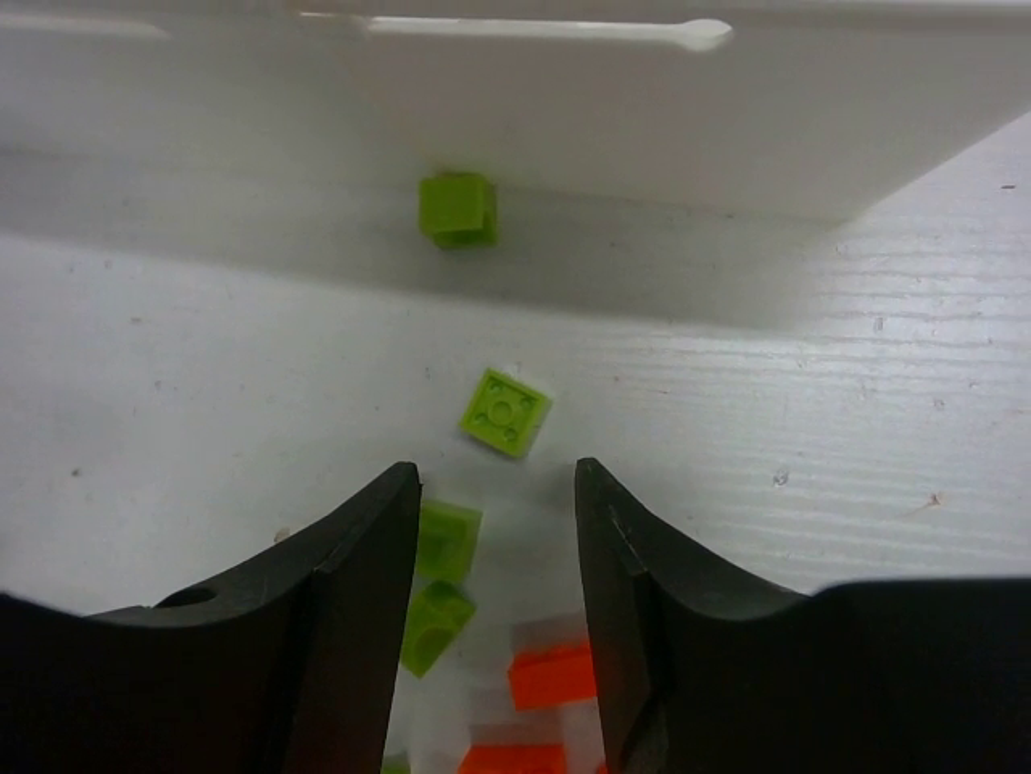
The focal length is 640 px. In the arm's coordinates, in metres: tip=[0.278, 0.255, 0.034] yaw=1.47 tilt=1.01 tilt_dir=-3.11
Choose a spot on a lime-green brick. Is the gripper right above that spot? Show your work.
Lime-green brick: pixel (456, 202)
Going straight down, the gripper lands at: (508, 473)
Gap right in the image: about -0.006 m
Gap up in the image: about 0.064 m
Image right, in the arm's axes = (cos(yaw), sin(yaw)) = (cos(1.47), sin(1.47)) = (0.101, 0.995)
Image up, in the arm's axes = (-sin(yaw), cos(yaw)) = (-0.995, 0.101)
Move = gap right * image right + gap up * image up = -0.006 * (0.101, 0.995) + 0.064 * (-0.995, 0.101) = (-0.064, 0.000) m
Goal = tip + move = (0.278, 0.255) + (-0.064, 0.000) = (0.214, 0.255) m
Distance to move = sqrt((-0.064)^2 + 0.000^2) = 0.064 m
Lined up (within 0.02 m)? 0.064 >= 0.02, so no
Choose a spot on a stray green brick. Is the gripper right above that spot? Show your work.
Stray green brick: pixel (506, 411)
Going straight down, the gripper lands at: (508, 473)
Gap right in the image: about 0.003 m
Gap up in the image: about 0.014 m
Image right, in the arm's axes = (cos(yaw), sin(yaw)) = (cos(1.47), sin(1.47)) = (0.101, 0.995)
Image up, in the arm's axes = (-sin(yaw), cos(yaw)) = (-0.995, 0.101)
Move = gap right * image right + gap up * image up = 0.003 * (0.101, 0.995) + 0.014 * (-0.995, 0.101) = (-0.014, 0.004) m
Goal = tip + move = (0.278, 0.255) + (-0.014, 0.004) = (0.264, 0.259) m
Distance to move = sqrt((-0.014)^2 + 0.004^2) = 0.015 m
Lined up (within 0.02 m)? 0.015 < 0.02, so yes
